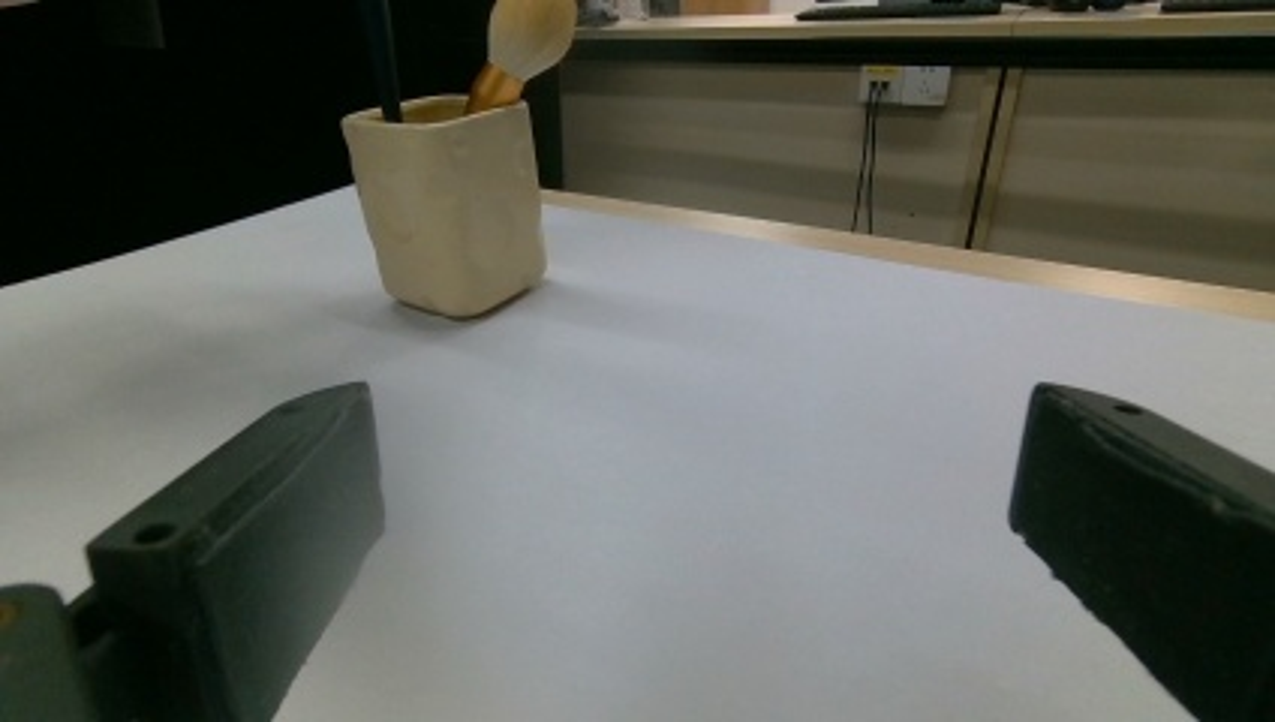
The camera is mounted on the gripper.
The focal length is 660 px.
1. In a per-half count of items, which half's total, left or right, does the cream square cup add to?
left
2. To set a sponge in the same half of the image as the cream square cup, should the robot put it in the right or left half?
left
